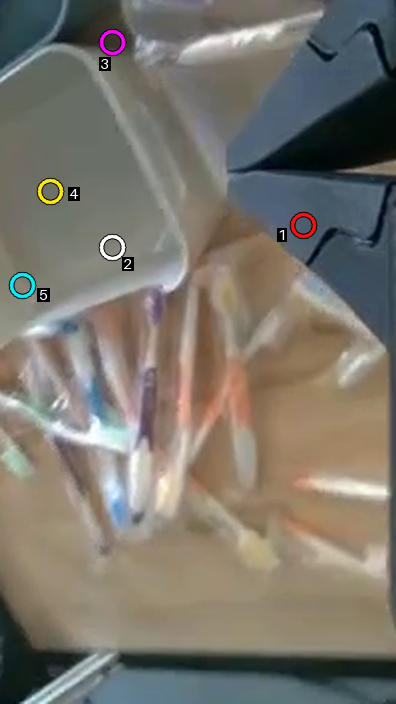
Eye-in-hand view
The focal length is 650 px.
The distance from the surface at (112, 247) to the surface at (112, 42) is 0.151 metres.
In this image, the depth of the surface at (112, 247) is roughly 0.427 metres.
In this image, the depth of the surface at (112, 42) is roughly 0.304 metres.
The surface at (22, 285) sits 0.459 metres from the camera.
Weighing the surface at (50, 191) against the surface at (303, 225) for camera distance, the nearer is the surface at (303, 225).
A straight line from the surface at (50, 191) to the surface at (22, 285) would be 0.075 metres long.
